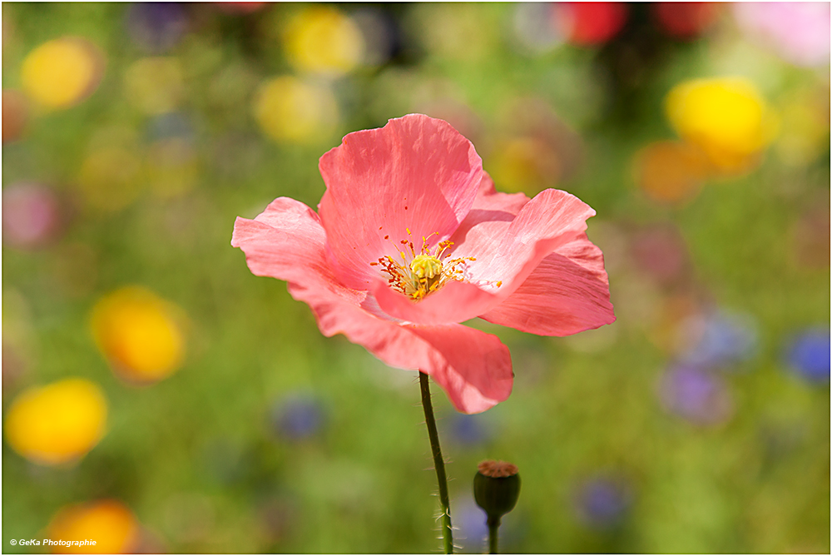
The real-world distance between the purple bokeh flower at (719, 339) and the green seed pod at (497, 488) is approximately 0.301 m.
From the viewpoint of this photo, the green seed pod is 0.201 m away.
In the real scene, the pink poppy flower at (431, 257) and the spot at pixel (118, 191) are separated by 0.422 m, point to point.
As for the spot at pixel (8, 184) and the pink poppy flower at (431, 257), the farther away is the spot at pixel (8, 184).
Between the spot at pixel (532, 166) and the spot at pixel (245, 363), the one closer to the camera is the spot at pixel (245, 363).
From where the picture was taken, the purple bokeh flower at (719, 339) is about 0.477 m away.
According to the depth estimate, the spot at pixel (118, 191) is 0.605 m from the camera.
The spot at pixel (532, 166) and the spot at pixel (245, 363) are 0.195 m apart.
